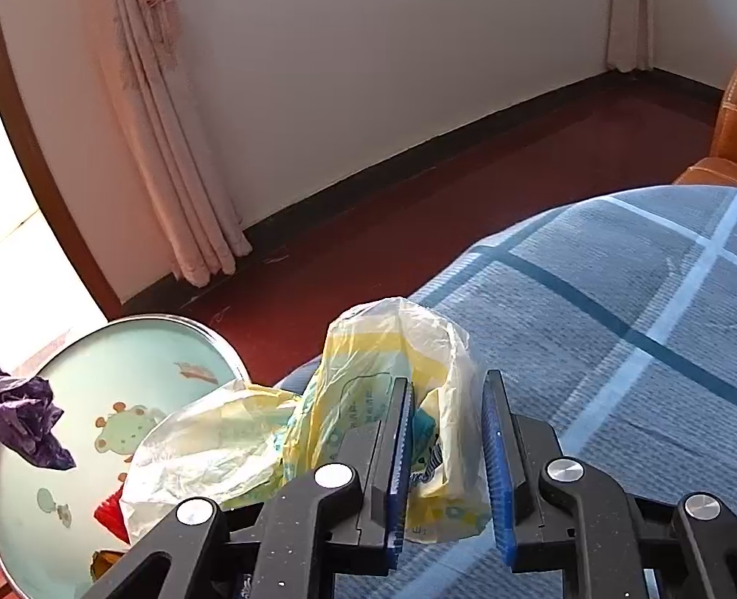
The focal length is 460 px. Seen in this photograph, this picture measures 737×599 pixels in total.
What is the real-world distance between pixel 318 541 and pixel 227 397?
8.7 centimetres

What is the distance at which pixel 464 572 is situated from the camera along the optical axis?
0.147 m

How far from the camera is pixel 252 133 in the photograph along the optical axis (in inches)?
45.15

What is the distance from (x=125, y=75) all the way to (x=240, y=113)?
37.5 centimetres

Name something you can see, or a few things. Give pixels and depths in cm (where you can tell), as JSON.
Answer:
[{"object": "bin", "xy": [79, 366], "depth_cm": 29.9}, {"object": "yellow-and-clear bag", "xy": [374, 374]}, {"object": "tabletop", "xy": [706, 322], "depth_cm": 20.3}]

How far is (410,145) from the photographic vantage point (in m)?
1.496

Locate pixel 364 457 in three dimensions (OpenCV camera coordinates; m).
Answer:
(-0.001, 0.032, 0.087)

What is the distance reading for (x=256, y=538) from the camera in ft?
0.237

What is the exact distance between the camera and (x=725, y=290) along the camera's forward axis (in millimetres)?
214

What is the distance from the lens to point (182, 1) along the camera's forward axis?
83.4 cm

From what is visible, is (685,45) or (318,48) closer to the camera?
(318,48)

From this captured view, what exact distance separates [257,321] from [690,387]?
1.105 metres

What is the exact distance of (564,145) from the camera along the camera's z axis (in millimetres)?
1644

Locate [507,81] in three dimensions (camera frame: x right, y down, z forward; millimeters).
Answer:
(533, -869, 1601)

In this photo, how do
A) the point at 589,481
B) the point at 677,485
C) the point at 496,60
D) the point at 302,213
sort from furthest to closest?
the point at 496,60 > the point at 302,213 > the point at 677,485 > the point at 589,481

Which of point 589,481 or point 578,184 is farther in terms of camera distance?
point 578,184

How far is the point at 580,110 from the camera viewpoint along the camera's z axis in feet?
6.070

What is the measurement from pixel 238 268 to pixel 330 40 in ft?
2.345
